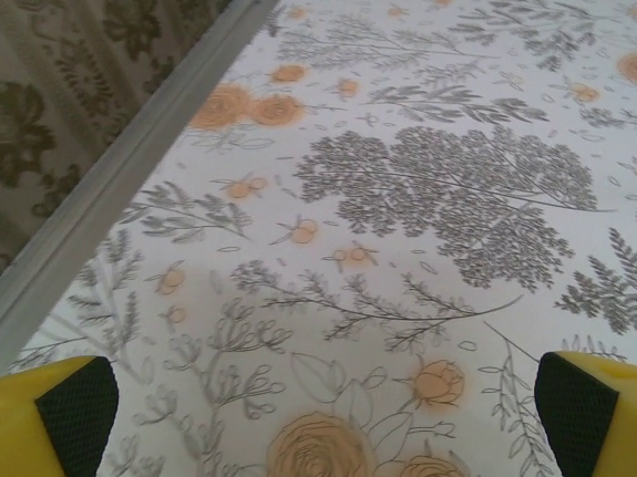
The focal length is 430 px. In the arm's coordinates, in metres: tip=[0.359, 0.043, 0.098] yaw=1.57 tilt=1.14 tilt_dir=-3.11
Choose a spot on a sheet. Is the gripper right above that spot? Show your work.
Sheet: pixel (407, 204)
Going straight down, the gripper lands at: (339, 451)
Offset right in the image: about 0.039 m
Offset up in the image: about 0.114 m
Image right, in the arm's axes = (cos(yaw), sin(yaw)) = (cos(1.57), sin(1.57)) = (0.001, 1.000)
Image up, in the arm's axes = (-sin(yaw), cos(yaw)) = (-1.000, 0.001)
Move = offset right * image right + offset up * image up = 0.039 * (0.001, 1.000) + 0.114 * (-1.000, 0.001) = (-0.114, 0.039) m
Target = tip + move = (0.359, 0.043) + (-0.114, 0.039) = (0.245, 0.082) m
Distance to move = sqrt((-0.114)^2 + 0.039^2) = 0.120 m
Lined up (within 0.02 m)? 0.120 >= 0.02, so no
